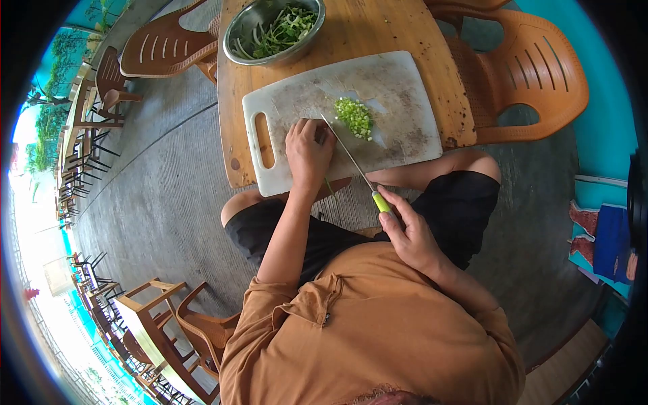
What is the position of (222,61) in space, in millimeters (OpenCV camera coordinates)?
(-292, -385, 420)

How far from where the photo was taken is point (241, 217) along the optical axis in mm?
488

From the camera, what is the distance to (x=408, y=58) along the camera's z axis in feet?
1.11

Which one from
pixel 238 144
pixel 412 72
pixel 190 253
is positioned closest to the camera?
pixel 412 72

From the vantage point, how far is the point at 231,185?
0.46 meters

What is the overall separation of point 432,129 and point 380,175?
13.96 inches

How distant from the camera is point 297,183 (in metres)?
0.37

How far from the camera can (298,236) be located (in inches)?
14.95

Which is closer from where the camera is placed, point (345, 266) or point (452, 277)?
point (452, 277)

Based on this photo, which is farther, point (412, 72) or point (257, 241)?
point (257, 241)

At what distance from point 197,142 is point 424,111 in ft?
4.20

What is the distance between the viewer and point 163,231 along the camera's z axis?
127.6 cm

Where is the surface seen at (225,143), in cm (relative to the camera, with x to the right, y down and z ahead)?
(-25.2, -14.2, 44.7)

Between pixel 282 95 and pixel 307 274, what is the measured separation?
0.42 metres

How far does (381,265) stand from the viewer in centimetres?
34.7

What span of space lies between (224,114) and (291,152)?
0.24 metres

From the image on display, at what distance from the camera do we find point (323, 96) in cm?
38.8

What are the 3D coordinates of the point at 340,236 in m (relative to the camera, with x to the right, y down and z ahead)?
(0.034, 0.097, 0.581)

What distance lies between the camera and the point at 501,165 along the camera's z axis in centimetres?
83.4

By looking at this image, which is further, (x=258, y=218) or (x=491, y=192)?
(x=258, y=218)

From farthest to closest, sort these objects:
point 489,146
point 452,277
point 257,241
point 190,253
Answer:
1. point 190,253
2. point 489,146
3. point 257,241
4. point 452,277

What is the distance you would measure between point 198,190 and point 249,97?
1.01 meters

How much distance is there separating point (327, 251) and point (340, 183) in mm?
267
